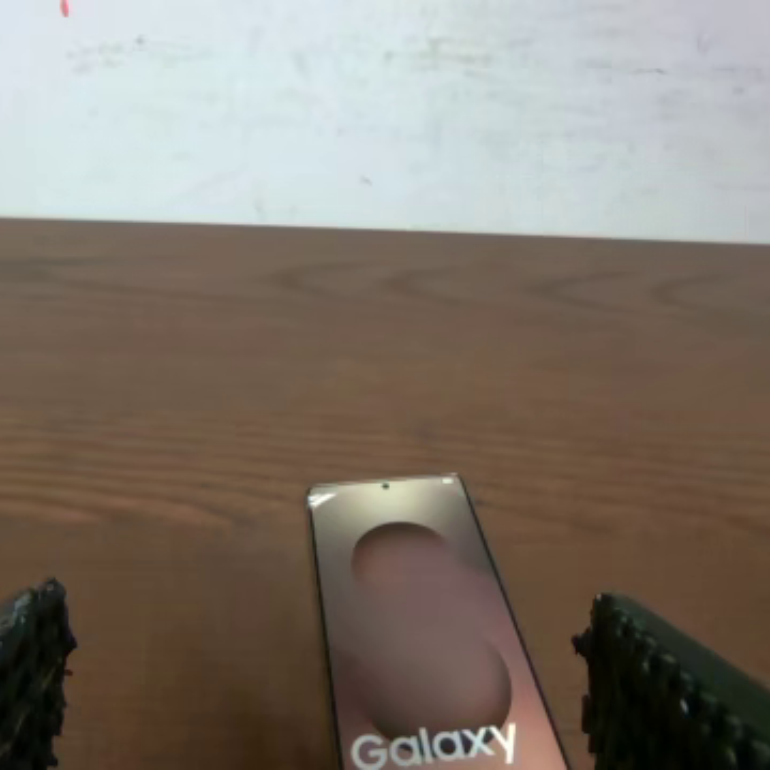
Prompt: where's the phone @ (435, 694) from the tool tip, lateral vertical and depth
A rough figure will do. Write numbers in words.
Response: Right by one inch / down by five inches / forward by four inches.

